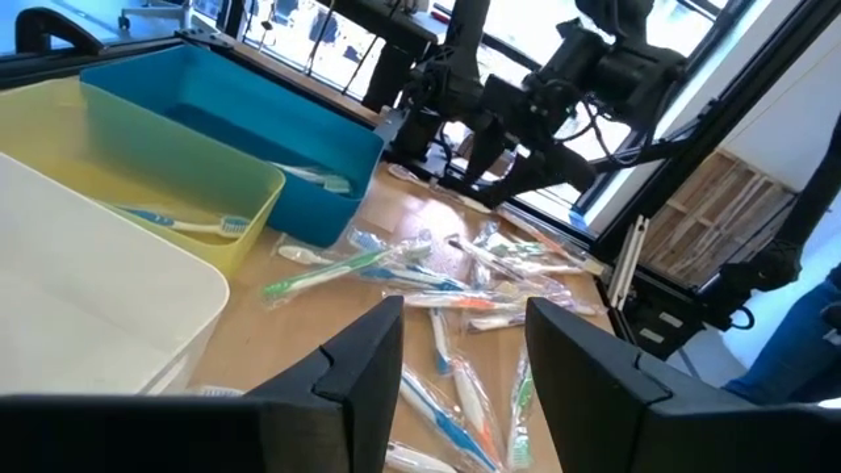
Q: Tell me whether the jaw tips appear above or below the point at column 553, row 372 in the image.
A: above
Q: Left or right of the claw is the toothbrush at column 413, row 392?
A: left
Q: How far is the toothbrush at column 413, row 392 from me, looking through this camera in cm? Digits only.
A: 32.6
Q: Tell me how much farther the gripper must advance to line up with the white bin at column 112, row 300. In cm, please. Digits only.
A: 13.3
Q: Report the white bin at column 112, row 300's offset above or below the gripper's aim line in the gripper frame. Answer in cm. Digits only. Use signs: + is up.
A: -6.7
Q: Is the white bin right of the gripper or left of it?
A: left
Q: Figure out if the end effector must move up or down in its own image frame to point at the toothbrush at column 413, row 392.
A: down
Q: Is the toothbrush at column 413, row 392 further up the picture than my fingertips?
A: no
